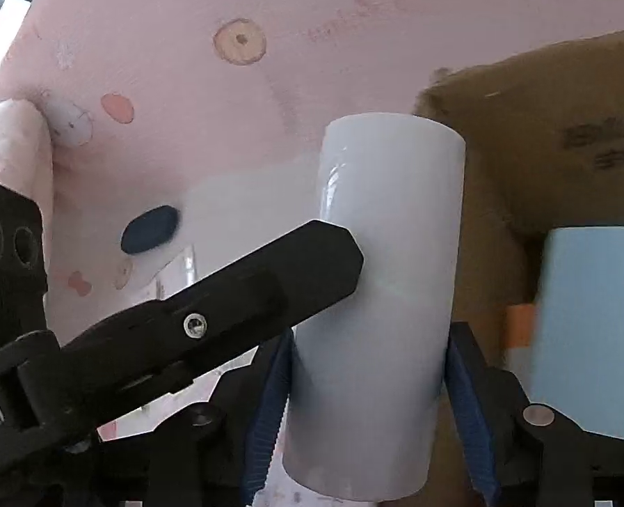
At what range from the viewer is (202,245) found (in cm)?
61.1

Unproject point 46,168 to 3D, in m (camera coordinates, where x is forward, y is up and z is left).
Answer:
(0.696, 0.148, 0.513)

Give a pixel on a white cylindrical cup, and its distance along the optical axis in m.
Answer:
(379,266), 0.103 m

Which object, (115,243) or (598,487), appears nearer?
(598,487)

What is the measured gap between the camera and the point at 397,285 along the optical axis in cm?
10.2

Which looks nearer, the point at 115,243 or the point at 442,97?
the point at 442,97

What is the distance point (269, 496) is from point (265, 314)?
36.6cm

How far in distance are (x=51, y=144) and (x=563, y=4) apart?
0.90m

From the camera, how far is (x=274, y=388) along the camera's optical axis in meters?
0.10

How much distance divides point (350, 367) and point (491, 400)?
0.04m

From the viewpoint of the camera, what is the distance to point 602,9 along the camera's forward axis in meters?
0.30

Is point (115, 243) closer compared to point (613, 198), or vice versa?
point (613, 198)

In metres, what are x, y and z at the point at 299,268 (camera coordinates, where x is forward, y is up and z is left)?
(0.095, -0.003, 0.003)

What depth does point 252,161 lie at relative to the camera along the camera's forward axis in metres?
0.61

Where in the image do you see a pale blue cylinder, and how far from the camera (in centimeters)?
(600, 308), 14.8 centimeters

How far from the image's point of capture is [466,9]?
1.175ft

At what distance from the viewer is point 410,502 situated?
134mm

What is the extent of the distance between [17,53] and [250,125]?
1.523 feet

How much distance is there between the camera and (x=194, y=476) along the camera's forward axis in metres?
0.07
